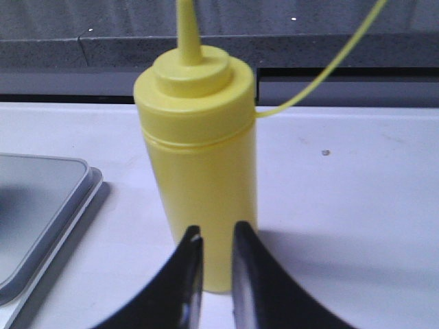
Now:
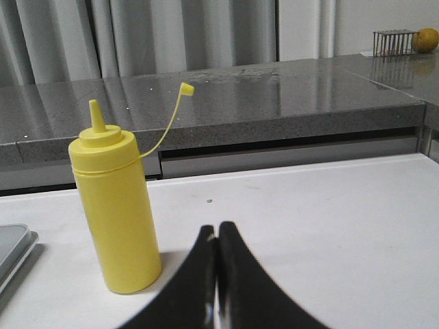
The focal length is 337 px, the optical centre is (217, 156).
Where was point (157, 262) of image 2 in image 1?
hidden
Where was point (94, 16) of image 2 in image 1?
out of view
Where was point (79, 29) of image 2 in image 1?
out of view
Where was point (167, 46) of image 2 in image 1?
out of view
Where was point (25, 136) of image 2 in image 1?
[90, 29]
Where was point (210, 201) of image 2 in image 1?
[328, 153]
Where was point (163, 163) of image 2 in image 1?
[262, 84]
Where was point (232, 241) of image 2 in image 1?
on the gripper
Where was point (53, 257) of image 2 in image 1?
[120, 206]
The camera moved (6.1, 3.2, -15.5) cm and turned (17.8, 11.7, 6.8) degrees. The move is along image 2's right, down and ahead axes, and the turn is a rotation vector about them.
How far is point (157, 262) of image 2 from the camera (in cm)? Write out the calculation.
Match in image 1: hidden, so can't triangulate
Estimated depth ≈ 35.9 cm
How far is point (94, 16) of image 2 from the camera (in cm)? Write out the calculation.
Match in image 1: out of view, so can't triangulate
Estimated depth ≈ 106.7 cm
